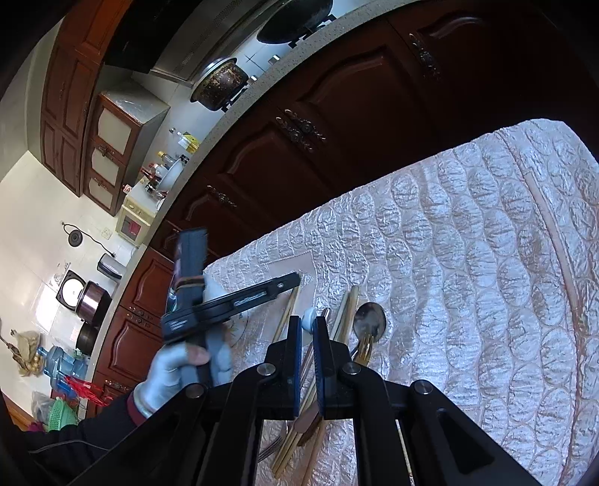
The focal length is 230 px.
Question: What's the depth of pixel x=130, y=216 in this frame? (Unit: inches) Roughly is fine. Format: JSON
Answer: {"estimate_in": 50}

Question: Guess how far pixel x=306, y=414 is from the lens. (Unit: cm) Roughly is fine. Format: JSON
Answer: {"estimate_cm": 21}

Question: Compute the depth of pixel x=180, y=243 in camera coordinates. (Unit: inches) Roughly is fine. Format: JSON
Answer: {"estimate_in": 8}

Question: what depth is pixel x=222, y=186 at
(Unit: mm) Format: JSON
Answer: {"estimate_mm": 805}

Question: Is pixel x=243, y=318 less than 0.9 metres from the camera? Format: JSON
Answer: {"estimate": true}

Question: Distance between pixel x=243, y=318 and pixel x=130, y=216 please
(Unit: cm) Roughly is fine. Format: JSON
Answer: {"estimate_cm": 149}

